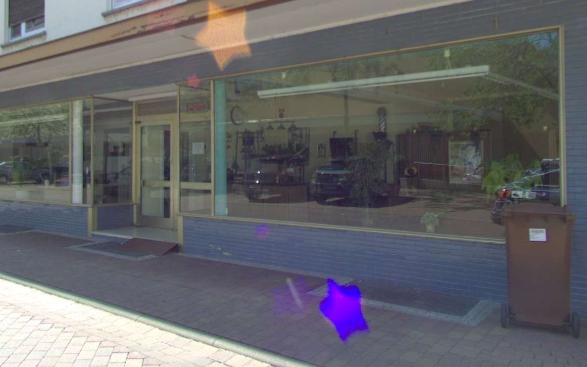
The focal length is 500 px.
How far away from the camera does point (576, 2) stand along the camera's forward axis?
16.6ft

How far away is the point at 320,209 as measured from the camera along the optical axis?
12.3 metres

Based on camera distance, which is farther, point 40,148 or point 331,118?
point 40,148

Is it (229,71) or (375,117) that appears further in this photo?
(375,117)

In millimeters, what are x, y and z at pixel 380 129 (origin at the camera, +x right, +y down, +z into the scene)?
(1893, -1174, 11487)

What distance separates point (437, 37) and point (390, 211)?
482cm

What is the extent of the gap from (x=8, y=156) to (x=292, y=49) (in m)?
11.8

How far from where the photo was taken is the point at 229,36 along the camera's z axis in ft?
22.8

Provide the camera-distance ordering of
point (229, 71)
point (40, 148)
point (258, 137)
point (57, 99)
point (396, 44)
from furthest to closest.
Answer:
point (40, 148)
point (258, 137)
point (57, 99)
point (229, 71)
point (396, 44)

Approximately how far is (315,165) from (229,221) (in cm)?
553

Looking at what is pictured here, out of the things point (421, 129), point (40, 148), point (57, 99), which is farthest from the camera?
point (40, 148)

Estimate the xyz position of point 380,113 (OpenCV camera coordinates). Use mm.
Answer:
(1919, -1537, 11595)

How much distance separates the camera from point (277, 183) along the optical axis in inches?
394

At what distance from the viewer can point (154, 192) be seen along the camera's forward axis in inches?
409

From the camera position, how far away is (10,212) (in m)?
10.9

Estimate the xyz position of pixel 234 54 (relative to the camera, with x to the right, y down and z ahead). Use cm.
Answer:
(-86, -184, 727)

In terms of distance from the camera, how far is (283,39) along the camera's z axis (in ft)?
22.3

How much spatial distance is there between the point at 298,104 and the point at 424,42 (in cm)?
713

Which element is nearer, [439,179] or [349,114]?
[439,179]

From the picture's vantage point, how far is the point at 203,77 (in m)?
7.58

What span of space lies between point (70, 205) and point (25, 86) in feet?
9.12

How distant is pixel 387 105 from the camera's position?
11663 millimetres

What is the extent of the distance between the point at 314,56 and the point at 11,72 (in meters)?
5.89
